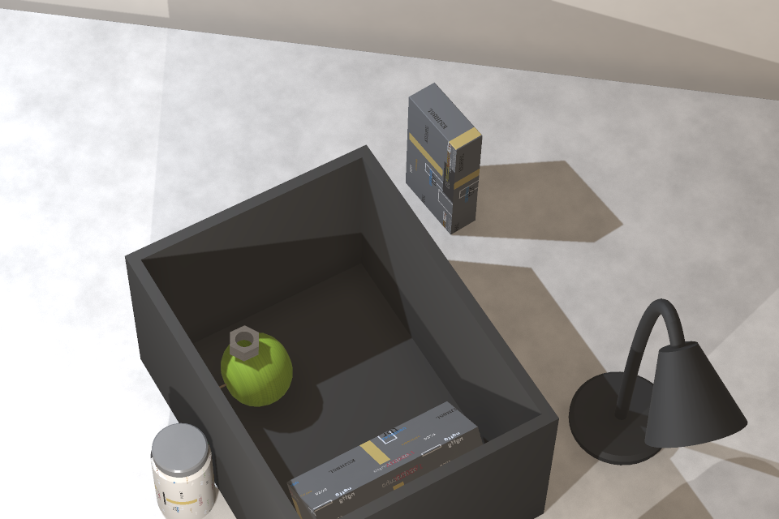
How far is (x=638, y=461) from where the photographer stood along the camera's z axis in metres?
2.531

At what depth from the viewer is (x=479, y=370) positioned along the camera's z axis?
244.4cm

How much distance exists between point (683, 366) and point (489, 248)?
1.617 ft

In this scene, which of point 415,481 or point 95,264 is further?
point 95,264

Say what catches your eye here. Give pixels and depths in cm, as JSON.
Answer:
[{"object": "box", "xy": [384, 463], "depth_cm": 243.1}]

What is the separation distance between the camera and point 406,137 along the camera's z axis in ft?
9.126

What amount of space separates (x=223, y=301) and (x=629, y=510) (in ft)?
1.699

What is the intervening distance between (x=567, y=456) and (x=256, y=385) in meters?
0.362

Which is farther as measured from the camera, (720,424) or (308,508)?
(308,508)

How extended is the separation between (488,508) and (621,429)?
22.2 centimetres

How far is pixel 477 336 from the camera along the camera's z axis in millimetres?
2401

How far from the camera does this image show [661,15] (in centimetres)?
275.3

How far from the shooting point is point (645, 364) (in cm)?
261.0

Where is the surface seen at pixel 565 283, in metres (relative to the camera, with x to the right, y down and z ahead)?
(0.209, 0.028, 2.669)

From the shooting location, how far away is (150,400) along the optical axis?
257.5 cm

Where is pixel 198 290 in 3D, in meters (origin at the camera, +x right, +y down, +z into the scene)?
(-0.215, 0.035, 2.529)

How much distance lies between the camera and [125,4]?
2.879m
